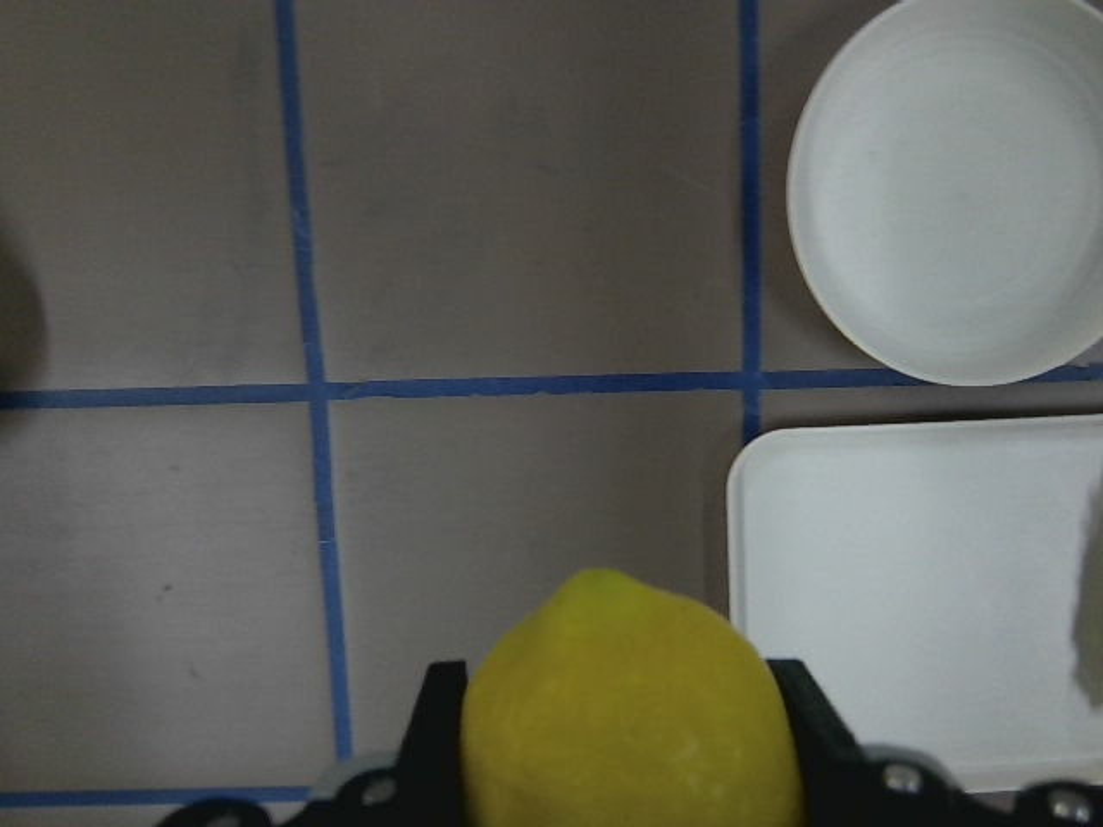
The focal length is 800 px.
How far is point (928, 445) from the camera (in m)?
0.44
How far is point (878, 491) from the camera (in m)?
0.45
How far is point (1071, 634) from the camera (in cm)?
46.2
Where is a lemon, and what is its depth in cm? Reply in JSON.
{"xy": [623, 707], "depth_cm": 12.1}
